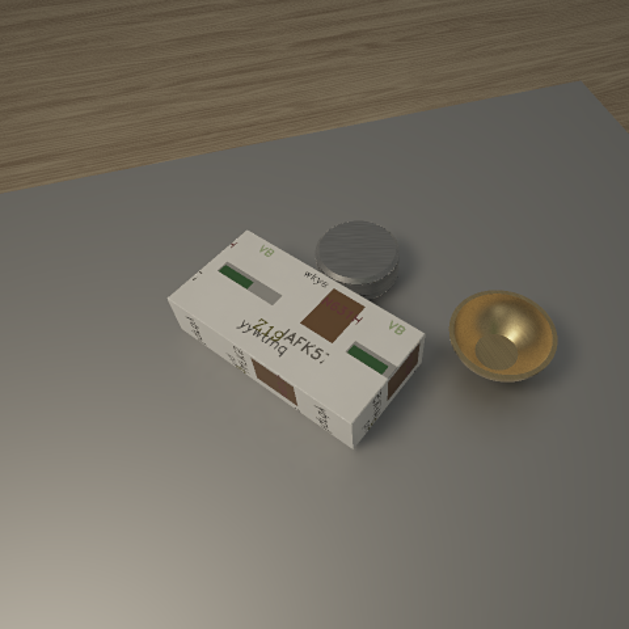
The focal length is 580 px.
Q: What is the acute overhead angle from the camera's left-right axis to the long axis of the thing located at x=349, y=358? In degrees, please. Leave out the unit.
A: 39
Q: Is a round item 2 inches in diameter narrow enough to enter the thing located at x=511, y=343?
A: Yes
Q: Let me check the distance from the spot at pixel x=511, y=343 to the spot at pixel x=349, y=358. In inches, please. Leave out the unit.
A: 6
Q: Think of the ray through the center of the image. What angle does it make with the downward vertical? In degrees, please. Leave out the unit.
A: 36
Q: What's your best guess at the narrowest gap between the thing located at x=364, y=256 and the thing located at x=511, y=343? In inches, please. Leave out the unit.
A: 3
